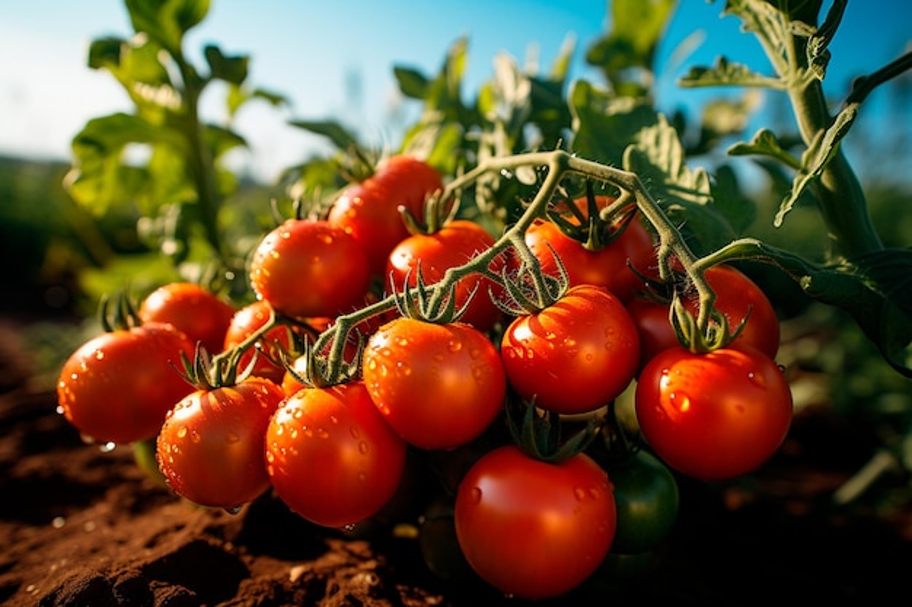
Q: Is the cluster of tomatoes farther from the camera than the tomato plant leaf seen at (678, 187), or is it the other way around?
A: The tomato plant leaf
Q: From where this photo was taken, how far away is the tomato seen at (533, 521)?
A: About 289 mm
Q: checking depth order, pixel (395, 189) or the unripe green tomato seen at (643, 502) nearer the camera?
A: The unripe green tomato seen at (643, 502)
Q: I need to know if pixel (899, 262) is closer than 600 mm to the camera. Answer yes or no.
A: Yes
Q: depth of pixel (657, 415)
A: About 297 mm
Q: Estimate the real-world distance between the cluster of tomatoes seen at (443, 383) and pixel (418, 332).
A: About 18 mm
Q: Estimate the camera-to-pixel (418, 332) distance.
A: About 294 mm
